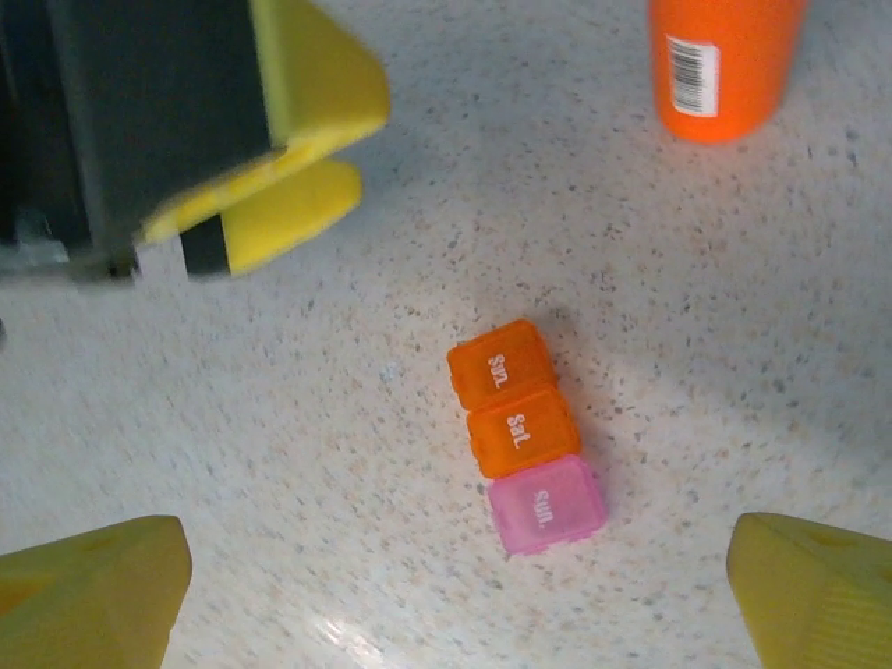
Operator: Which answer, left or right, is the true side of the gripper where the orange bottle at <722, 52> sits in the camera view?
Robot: Right.
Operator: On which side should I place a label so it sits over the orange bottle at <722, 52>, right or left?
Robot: Right.
